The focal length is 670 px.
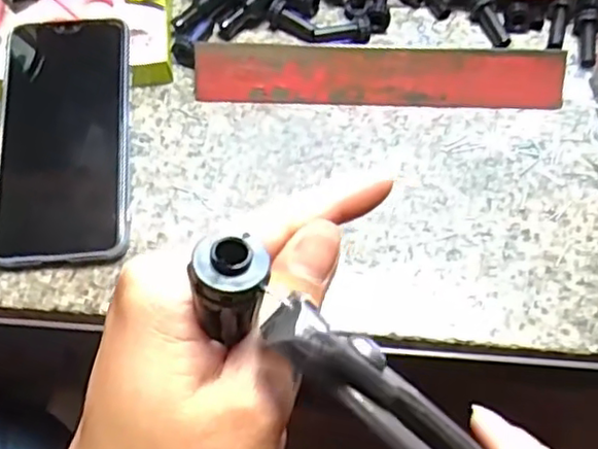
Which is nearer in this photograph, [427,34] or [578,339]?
[578,339]

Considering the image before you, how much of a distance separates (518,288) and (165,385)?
247 mm

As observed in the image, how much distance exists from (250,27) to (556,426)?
0.66 meters

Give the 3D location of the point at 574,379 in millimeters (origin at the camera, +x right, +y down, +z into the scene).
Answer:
(351, 197, 850)

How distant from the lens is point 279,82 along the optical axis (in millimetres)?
429

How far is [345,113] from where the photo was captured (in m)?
0.43

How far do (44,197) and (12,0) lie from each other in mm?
156

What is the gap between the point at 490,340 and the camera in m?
0.35

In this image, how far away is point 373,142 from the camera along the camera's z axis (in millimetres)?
415

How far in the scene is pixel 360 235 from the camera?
381mm

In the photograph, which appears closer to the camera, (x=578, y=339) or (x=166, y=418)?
(x=166, y=418)

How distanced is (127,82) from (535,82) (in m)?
0.25

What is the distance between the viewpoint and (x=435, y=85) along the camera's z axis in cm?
42.5

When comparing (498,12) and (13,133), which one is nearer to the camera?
(13,133)

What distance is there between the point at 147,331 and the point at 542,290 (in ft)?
0.83

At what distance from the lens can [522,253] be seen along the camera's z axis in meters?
0.37

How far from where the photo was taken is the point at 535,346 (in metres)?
0.34

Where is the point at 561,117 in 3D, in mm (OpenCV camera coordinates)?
(165, -67, 421)

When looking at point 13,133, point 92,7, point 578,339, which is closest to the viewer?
point 578,339

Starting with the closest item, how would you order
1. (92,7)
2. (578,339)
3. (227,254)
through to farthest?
1. (227,254)
2. (578,339)
3. (92,7)

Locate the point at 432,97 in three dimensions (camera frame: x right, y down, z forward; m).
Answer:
(0.086, -0.081, 0.428)

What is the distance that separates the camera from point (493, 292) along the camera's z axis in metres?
0.36

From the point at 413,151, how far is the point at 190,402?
278 mm
